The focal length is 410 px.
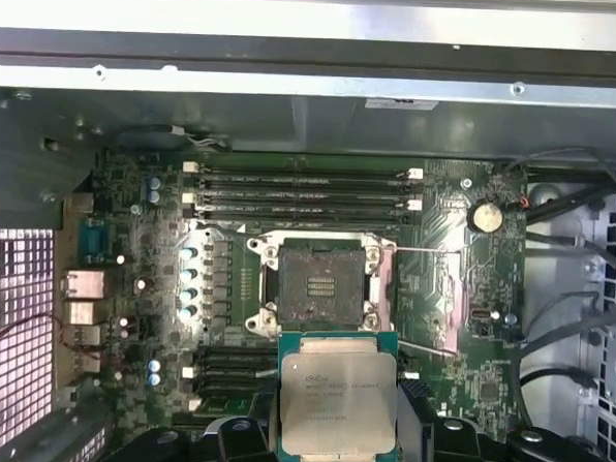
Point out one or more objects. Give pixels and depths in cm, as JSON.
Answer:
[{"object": "socket", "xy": [317, 286], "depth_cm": 28.2}, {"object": "cpu", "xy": [336, 398], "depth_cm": 15.1}]

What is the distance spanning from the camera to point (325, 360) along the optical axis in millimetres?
152

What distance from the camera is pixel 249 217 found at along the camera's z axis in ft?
0.933

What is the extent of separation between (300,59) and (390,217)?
167mm

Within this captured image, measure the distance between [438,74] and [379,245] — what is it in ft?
0.521

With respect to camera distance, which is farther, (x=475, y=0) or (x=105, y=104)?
(x=475, y=0)

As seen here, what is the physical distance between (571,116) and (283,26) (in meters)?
0.216

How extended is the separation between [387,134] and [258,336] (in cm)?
15.9

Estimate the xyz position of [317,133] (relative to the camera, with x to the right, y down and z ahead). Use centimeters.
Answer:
(0.6, -5.5, 23.5)

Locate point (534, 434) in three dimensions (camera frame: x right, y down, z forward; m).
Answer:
(0.059, 0.053, 0.104)

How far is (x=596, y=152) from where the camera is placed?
248 mm

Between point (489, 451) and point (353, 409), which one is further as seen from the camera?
point (353, 409)

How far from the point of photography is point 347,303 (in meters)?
0.282

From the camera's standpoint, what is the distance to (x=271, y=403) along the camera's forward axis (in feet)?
0.431

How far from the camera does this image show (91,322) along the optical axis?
0.844 feet

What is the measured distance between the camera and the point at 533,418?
0.299m

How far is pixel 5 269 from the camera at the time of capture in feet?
0.683

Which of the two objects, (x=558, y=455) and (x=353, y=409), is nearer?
(x=558, y=455)
